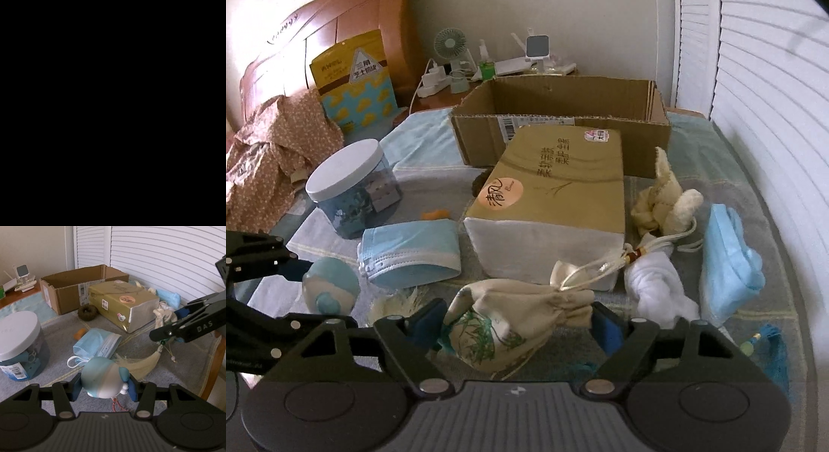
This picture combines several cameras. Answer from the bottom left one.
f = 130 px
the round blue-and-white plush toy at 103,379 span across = 1.8 inches.
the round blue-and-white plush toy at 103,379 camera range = 4.9 inches.
